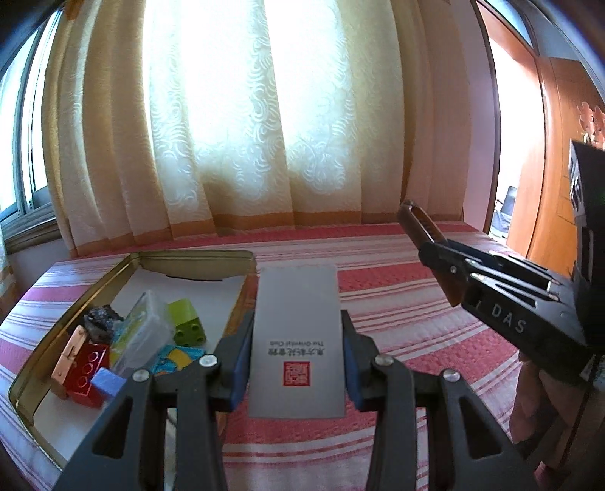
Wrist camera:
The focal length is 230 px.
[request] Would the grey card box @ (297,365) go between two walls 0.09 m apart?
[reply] Yes.
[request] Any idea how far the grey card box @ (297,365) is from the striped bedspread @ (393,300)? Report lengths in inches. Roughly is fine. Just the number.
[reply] 8
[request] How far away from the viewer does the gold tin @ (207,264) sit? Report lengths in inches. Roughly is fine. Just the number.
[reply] 11
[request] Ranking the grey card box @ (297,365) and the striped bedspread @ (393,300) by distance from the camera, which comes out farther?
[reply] striped bedspread
